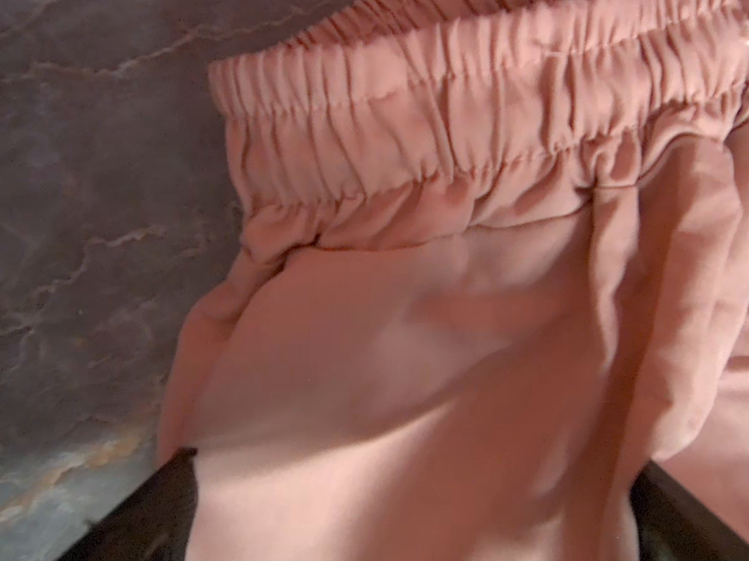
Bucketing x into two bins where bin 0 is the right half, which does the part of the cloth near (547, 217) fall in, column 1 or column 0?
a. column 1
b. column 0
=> b
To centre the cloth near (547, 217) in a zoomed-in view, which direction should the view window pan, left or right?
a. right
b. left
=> a
